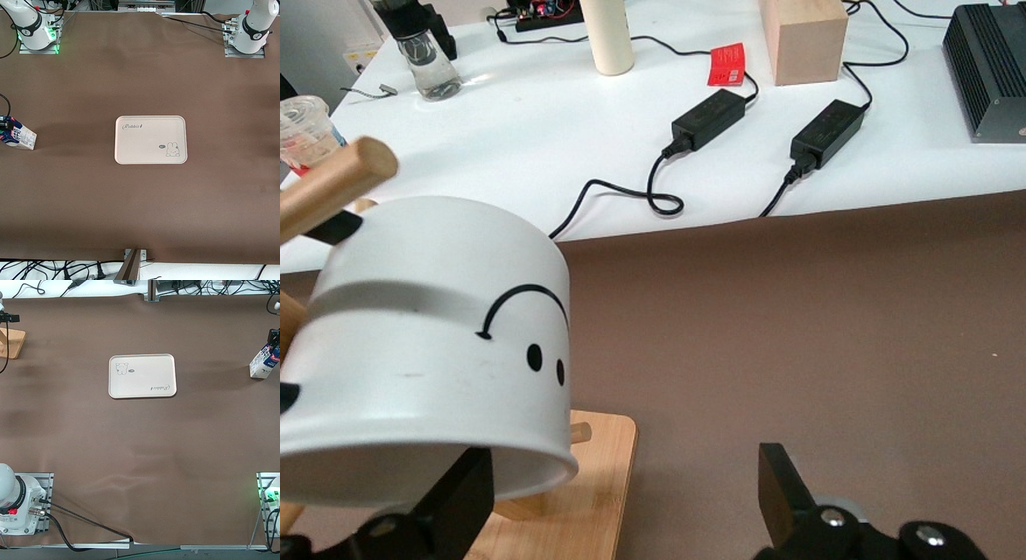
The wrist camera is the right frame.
(1) you're the gripper. is the cup located at x=433, y=338 less than 3.2 cm from your fingertips? Return JSON.
Solution: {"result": false}
